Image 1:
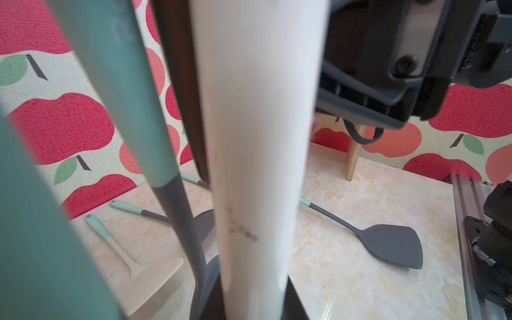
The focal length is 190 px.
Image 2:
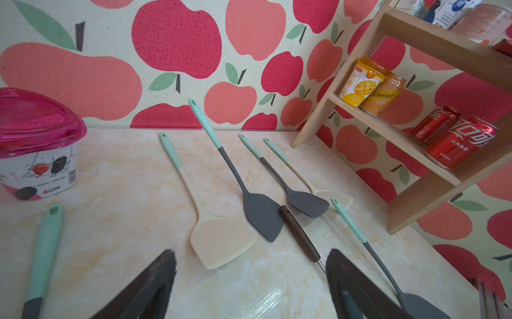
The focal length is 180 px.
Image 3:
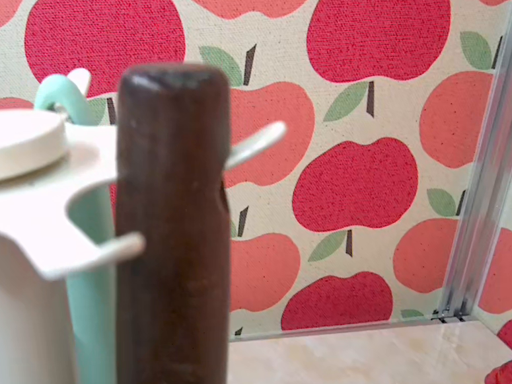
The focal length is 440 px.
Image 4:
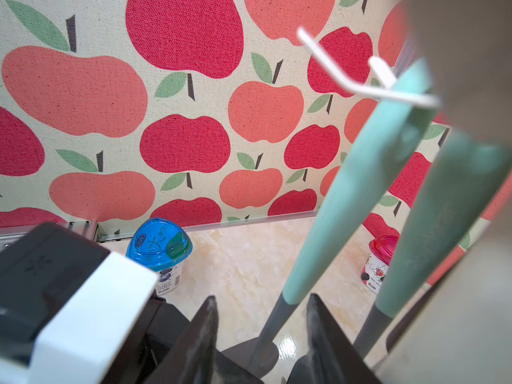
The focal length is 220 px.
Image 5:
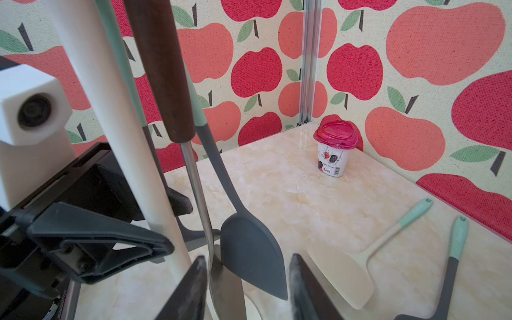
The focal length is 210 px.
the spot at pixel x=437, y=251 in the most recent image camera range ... 38.0 cm.
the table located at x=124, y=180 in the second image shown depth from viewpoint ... 30.8 cm.
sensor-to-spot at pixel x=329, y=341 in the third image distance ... 66.4 cm.
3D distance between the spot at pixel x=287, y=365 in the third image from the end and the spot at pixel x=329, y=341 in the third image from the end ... 8.2 cm.
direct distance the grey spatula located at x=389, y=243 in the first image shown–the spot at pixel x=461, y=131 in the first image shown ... 43.4 cm.
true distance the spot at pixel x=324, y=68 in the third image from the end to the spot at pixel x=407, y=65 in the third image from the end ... 11.3 cm.
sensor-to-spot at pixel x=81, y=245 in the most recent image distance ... 13.0 cm.
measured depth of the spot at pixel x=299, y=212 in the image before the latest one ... 75.2 cm.
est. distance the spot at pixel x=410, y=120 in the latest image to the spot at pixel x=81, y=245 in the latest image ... 61.7 cm.
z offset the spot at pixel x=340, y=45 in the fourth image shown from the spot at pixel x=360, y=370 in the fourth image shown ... 40.1 cm.
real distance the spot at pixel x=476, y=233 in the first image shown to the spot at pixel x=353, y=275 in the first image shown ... 30.3 cm.
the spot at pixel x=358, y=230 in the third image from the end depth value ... 71.2 cm.
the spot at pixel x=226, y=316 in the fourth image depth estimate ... 39.7 cm.
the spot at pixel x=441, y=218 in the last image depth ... 42.7 cm.
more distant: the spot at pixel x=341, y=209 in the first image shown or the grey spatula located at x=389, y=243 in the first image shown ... The spot at pixel x=341, y=209 in the first image shown.
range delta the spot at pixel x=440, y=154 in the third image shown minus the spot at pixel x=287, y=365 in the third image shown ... 9.5 cm.
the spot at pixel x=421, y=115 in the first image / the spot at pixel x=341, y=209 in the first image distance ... 44.2 cm.
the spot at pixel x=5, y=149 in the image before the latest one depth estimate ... 37.5 cm.
